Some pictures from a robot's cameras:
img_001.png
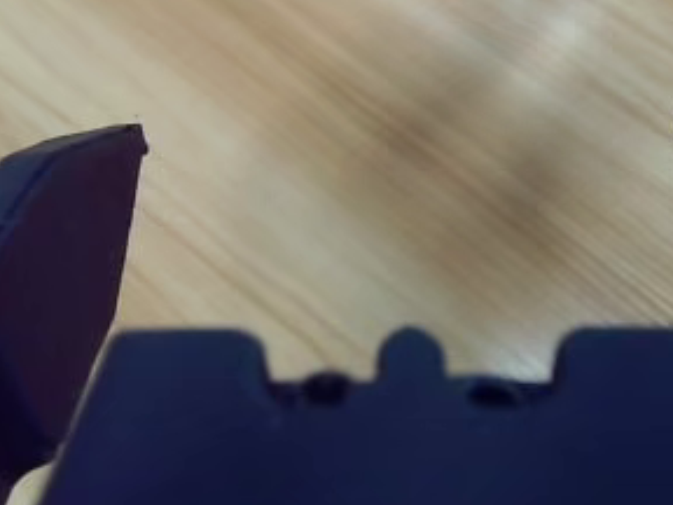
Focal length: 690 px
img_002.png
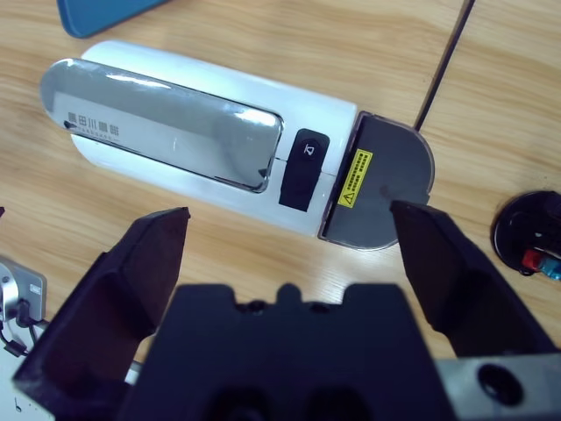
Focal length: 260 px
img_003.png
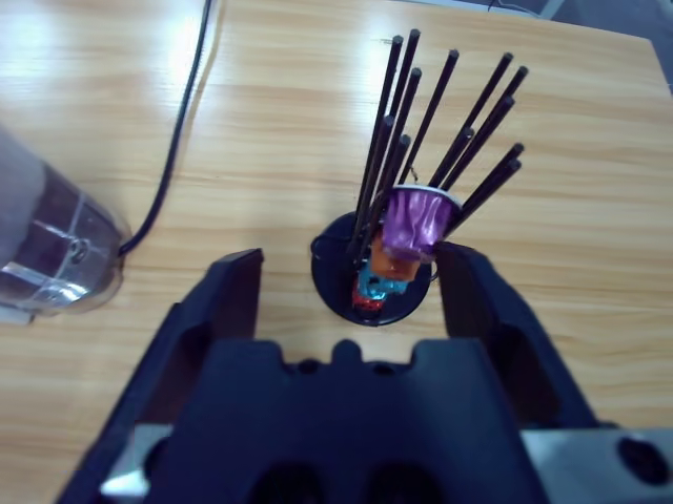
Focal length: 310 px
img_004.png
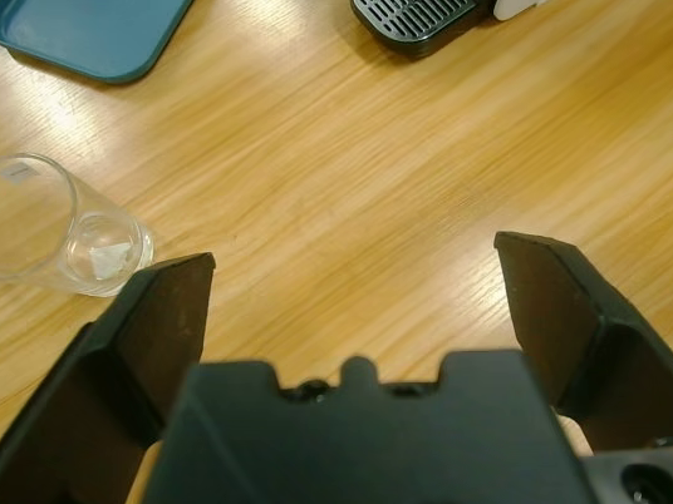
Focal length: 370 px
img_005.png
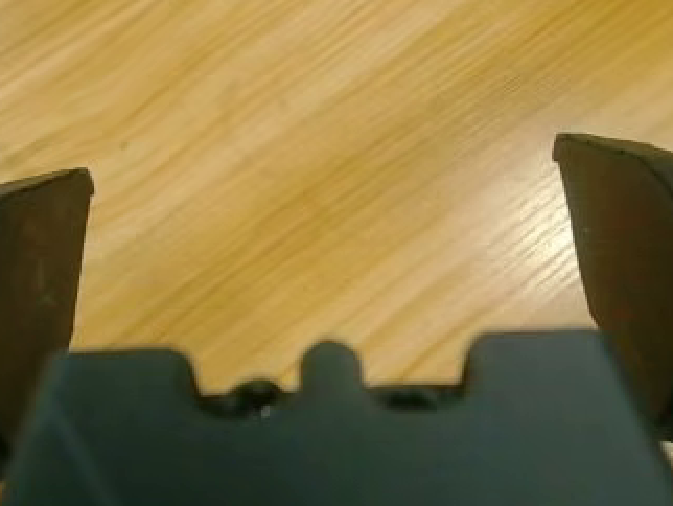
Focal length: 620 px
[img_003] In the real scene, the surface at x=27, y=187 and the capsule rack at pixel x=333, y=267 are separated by 20.6cm, point to point.
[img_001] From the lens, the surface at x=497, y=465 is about 4.9cm away.
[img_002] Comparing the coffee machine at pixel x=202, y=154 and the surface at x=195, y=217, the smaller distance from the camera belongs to the coffee machine at pixel x=202, y=154.
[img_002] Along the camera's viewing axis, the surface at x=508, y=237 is 34.2cm out.
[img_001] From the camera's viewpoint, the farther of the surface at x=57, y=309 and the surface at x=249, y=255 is the surface at x=249, y=255.
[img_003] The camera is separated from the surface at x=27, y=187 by 17.2cm.
